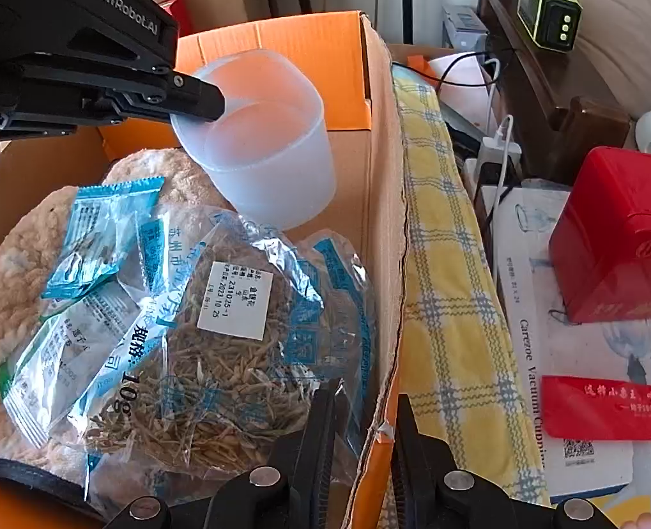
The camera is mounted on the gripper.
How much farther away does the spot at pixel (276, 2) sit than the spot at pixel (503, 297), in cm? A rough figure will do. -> The spot at pixel (276, 2) is 53 cm farther back.
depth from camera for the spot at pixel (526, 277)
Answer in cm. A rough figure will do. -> 29 cm.
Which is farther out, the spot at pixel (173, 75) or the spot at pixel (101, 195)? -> The spot at pixel (101, 195) is farther.
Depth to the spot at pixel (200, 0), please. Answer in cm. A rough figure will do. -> That's 56 cm.
